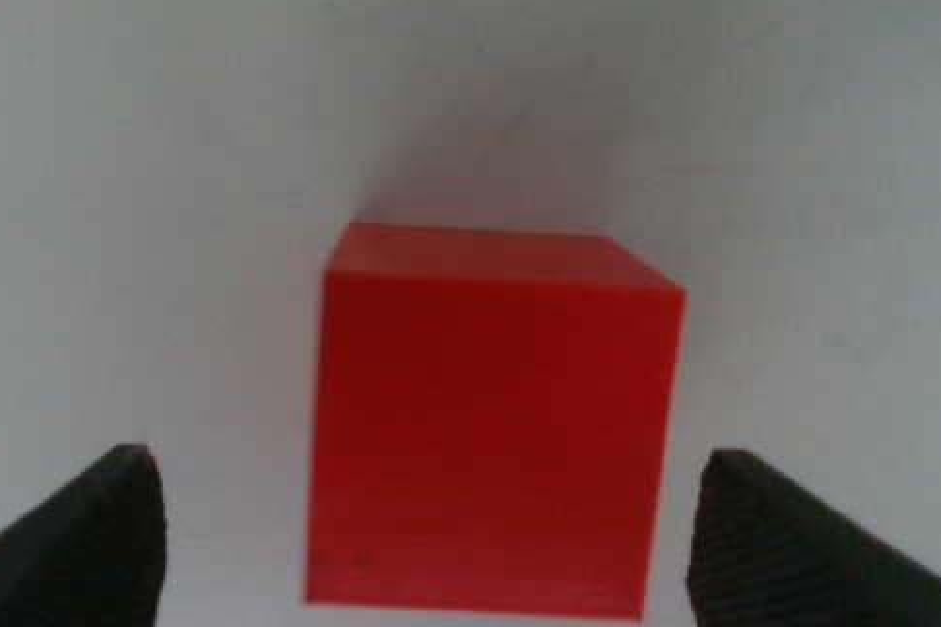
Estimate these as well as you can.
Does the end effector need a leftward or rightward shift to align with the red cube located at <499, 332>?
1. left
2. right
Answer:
2. right
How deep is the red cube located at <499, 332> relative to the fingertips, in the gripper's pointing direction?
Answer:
1.5 centimeters
